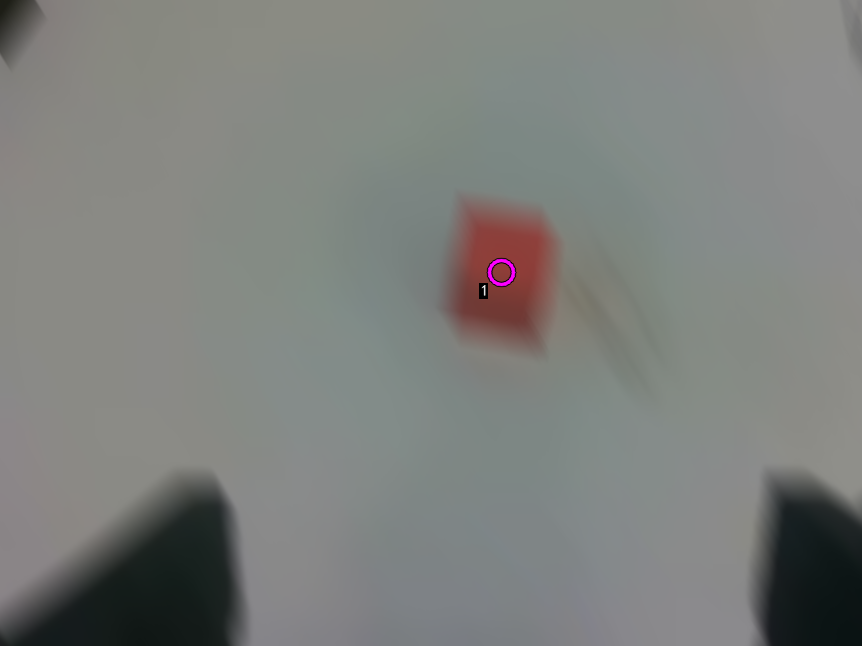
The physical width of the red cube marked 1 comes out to 1.5 in.
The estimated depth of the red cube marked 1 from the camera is 14.2 in.
